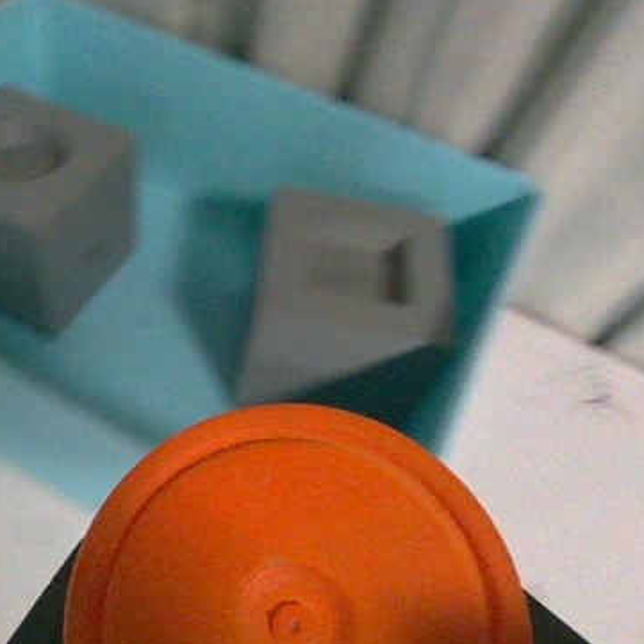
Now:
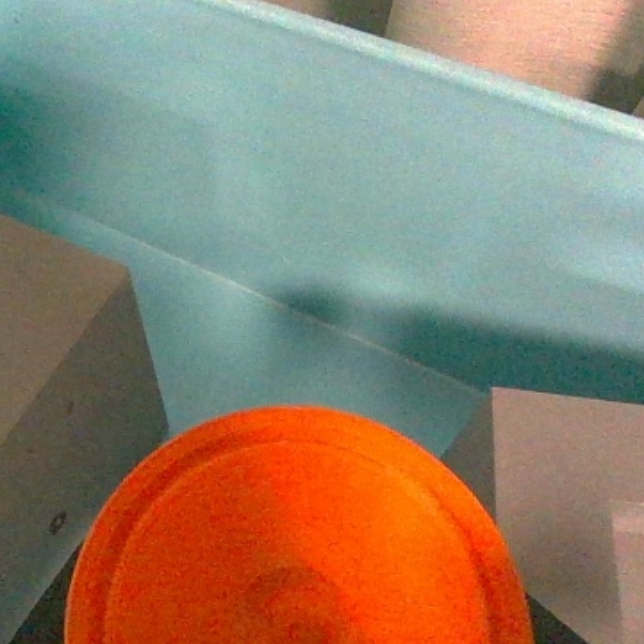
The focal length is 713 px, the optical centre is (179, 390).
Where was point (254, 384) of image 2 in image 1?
[172, 238]
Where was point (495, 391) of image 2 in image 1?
[270, 186]
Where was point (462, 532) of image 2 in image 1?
moved
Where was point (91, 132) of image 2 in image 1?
[97, 107]
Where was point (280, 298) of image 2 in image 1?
[188, 203]
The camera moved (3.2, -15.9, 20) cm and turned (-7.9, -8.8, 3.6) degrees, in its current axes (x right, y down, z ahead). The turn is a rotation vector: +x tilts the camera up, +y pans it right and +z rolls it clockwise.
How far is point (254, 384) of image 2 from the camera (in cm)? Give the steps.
Same point in image 1: (172, 238)
Lens distortion: small
Corrected for the turn = (172, 238) rotated by (7.9, 8.8, -3.6) degrees = (271, 127)
Disparity in y = 127 - 384 = -257 px
Pixels from centre = 127 - 390 = -263 px
Depth = (focal length * move down - pixels from centre * move ahead) / disparity = (713 * (-15.9) - (-263) * 20) / (-257) = (-11336.7 - (-5260)) / (-257) = -6076.7 / (-257) = 23.6 cm
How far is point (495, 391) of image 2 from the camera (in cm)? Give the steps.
Same point in image 1: (270, 186)
Lens distortion: small
Corrected for the turn = (270, 186) rotated by (7.9, 8.8, -3.6) degrees = (375, 56)
Disparity in y = 56 - 391 = -335 px
Pixels from centre = 56 - 390 = -334 px
Depth = (focal length * move down - pixels from centre * move ahead) / disparity = (713 * (-15.9) - (-334) * 20) / (-335) = (-11336.7 - (-6680)) / (-335) = -4656.7 / (-335) = 13.9 cm
